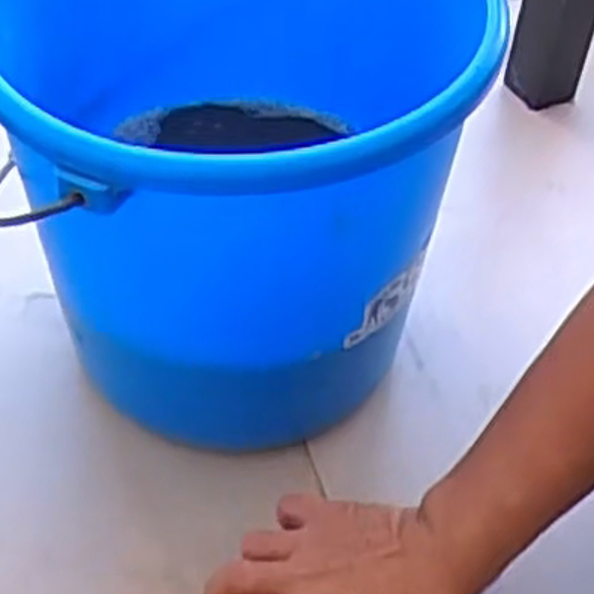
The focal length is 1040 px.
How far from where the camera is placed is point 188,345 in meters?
0.533

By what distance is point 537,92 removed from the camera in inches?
33.81

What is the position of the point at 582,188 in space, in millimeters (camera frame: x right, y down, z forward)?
(222, -85, 825)

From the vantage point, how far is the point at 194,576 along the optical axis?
0.575 m

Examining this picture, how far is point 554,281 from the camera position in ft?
2.495

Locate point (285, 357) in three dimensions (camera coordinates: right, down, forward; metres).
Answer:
(-0.006, 0.032, 0.550)

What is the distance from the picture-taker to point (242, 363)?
54.7 cm

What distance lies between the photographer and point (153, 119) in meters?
0.661

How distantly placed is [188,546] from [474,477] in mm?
181

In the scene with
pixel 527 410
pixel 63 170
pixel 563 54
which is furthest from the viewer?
pixel 563 54

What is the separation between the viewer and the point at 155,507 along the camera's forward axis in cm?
61.0

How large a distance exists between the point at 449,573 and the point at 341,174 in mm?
197

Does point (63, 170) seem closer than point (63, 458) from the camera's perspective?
Yes

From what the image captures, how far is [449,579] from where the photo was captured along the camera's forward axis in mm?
493

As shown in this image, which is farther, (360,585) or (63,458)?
(63,458)

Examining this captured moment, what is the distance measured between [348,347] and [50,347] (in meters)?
0.221

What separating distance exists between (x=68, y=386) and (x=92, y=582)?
0.136 m

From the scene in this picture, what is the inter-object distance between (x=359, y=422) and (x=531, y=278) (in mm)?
190

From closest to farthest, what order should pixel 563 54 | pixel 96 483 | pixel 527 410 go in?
pixel 527 410 → pixel 96 483 → pixel 563 54

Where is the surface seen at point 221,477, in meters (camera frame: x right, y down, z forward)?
(-0.045, 0.108, 0.619)

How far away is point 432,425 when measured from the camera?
666 millimetres

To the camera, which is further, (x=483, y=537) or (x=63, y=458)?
(x=63, y=458)

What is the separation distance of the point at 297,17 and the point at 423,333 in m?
0.234
